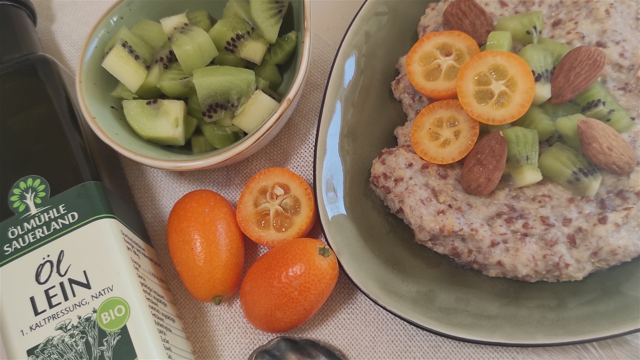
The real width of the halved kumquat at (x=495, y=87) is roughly 2.6cm.
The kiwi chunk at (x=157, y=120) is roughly 1.5cm across.
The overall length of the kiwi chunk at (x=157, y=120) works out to 2.3cm.
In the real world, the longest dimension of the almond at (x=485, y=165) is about 2.2cm.
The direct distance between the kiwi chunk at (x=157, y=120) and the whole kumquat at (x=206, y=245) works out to 4.7cm.
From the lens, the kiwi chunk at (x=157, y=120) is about 16.3cm away.
